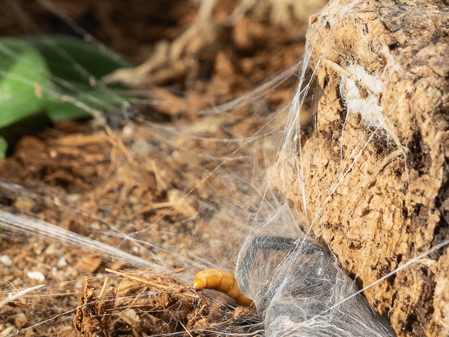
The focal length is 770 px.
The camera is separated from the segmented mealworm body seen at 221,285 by 192 mm.
